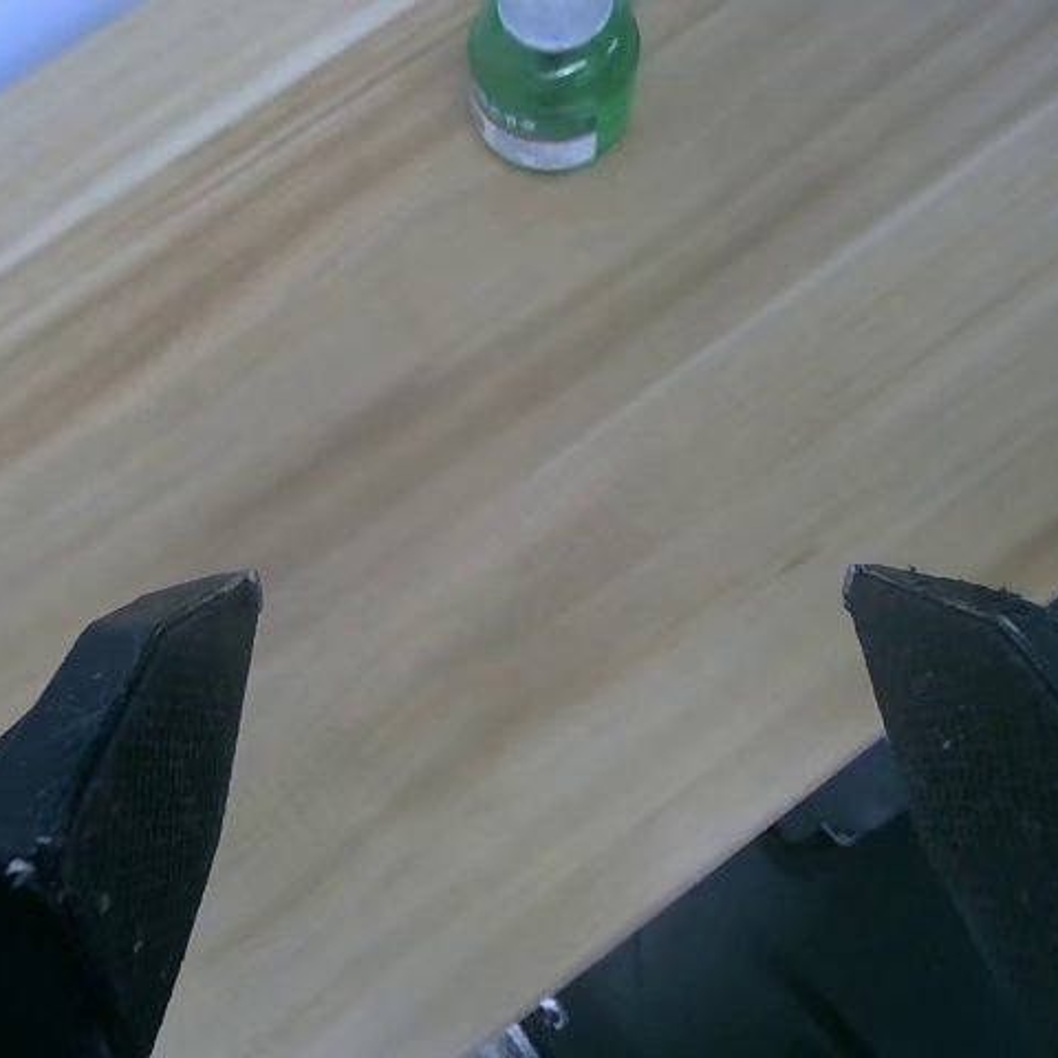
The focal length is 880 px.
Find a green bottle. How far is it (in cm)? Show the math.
Position in the image: (552, 82)
Edges: (470, 87), (631, 87)
Apparent size = 631 − 470 = 161 px
Actual size ≈ 4.0 cm
Depth = focal length × actual size ÷ apparent size = 880 × 4.0 ÷ 161 = 21.9 cm
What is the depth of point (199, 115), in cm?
26.3
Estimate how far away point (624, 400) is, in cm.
23.0
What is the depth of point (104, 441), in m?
0.241
